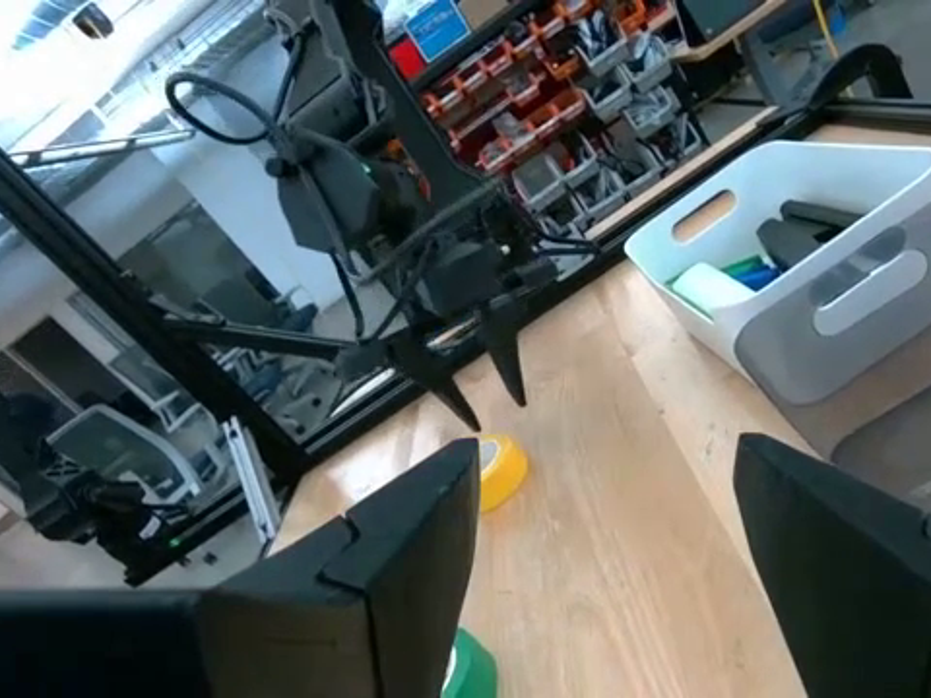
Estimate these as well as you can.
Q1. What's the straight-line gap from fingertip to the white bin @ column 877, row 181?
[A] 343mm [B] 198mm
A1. A

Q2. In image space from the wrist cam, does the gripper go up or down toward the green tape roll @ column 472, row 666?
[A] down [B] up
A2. A

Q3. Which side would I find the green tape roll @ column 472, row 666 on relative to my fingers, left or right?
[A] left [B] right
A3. A

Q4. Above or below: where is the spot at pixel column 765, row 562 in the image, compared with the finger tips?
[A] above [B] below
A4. B

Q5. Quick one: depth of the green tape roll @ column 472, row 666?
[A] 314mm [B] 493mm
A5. A

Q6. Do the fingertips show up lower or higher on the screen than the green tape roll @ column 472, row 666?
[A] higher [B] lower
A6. A

